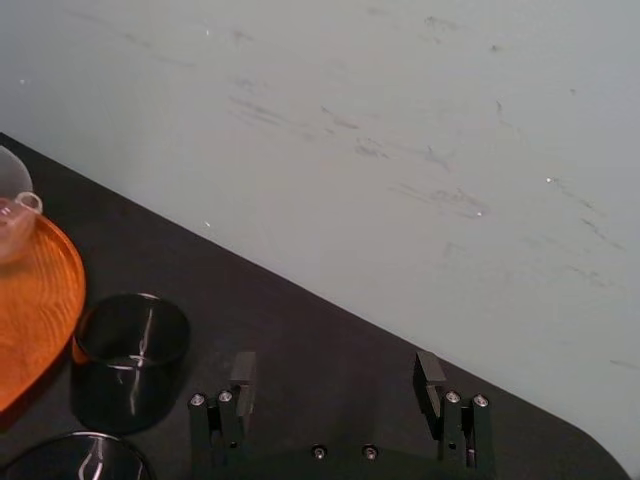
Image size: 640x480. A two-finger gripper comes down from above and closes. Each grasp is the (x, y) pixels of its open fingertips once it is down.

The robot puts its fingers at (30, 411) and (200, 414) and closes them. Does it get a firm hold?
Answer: No

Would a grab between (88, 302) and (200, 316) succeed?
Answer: No

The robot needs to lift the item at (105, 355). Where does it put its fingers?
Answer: [[51, 359], [199, 365]]

